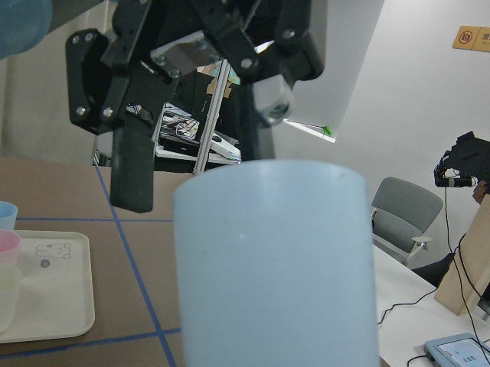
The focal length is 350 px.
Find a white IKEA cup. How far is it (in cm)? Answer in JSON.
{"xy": [274, 245], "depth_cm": 12.1}
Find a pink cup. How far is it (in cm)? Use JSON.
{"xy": [9, 238], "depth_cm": 60.4}
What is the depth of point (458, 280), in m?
1.15
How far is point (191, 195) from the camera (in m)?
0.14
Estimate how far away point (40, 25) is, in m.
0.24
